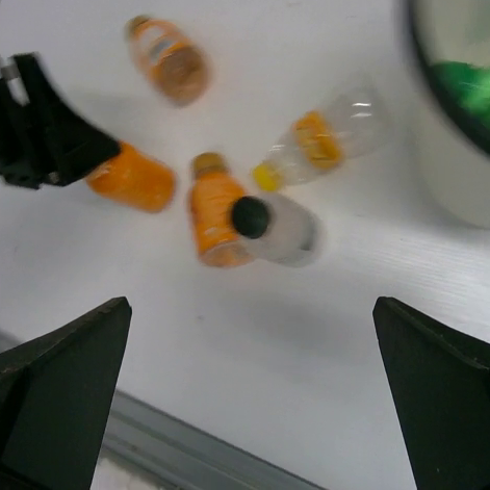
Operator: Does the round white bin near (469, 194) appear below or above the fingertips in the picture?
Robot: above
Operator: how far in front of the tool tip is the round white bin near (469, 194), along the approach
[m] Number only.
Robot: 0.206
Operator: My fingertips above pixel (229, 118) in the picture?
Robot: no
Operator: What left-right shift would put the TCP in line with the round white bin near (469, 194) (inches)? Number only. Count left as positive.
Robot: -8.1
